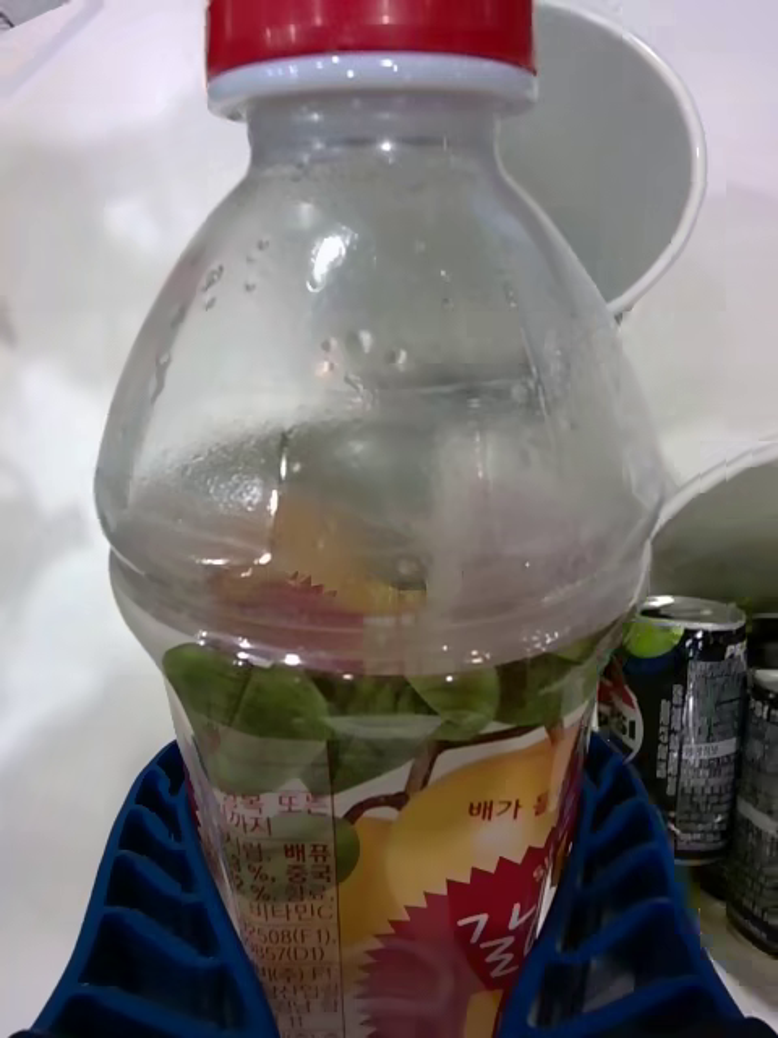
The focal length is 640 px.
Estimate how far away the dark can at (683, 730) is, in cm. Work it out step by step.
True size ≈ 5.2 cm
Opposite edges: (609, 722), (740, 736)
Size in pixels = sqrt((740 - 609)^2 + (736 - 722)^2) = 132 px
Depth = focal length * true size / size in pixels = 640 * 5.2 / 132 = 25.2 cm
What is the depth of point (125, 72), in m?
0.636
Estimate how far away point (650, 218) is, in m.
0.306
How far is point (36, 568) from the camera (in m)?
0.488
